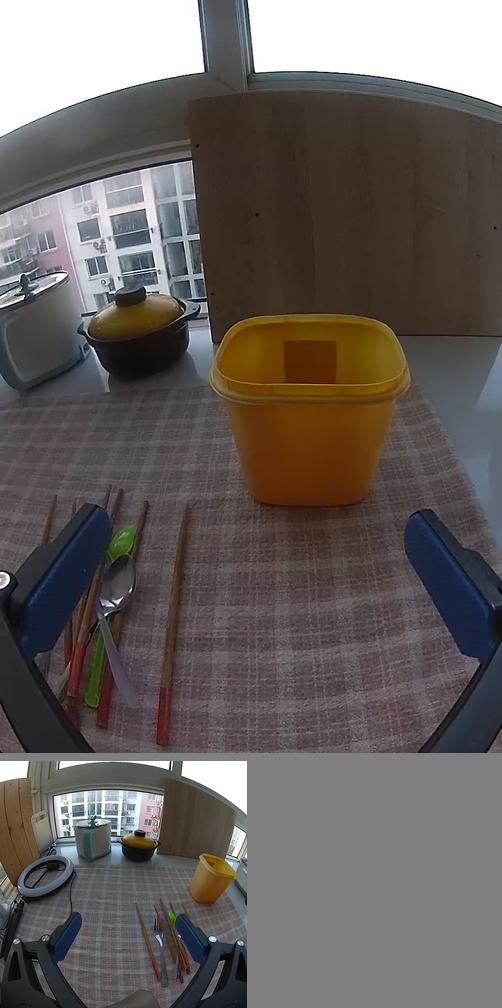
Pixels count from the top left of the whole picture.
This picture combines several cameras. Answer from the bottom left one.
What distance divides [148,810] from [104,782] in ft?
0.963

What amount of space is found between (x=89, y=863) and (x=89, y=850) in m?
0.066

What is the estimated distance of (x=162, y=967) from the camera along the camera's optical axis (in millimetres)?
203

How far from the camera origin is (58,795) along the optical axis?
43.0 centimetres

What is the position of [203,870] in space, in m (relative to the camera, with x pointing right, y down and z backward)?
(0.242, -0.039, -0.292)

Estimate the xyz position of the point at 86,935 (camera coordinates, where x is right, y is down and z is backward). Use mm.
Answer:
(-90, 123, -255)

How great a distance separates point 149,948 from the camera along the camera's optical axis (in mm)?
236

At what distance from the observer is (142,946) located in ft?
0.806

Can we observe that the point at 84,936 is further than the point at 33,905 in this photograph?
No

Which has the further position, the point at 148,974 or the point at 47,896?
the point at 47,896

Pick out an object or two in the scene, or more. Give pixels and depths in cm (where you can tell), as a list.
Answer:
- metal fork [161, 950]: 23.1 cm
- white kettle [93, 838]: 41.7 cm
- ring light [45, 876]
- green spoon [171, 917]: 29.7 cm
- leaning wooden board [195, 823]: 47.3 cm
- empty yellow tub [211, 879]: 26.9 cm

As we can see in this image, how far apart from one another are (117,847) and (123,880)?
0.859 feet

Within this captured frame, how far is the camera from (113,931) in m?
0.271

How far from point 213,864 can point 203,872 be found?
0.113 m

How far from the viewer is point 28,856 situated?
397 mm

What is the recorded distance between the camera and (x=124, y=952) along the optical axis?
0.763 feet

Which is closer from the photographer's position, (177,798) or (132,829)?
(177,798)

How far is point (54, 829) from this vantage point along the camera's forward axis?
56.8 centimetres
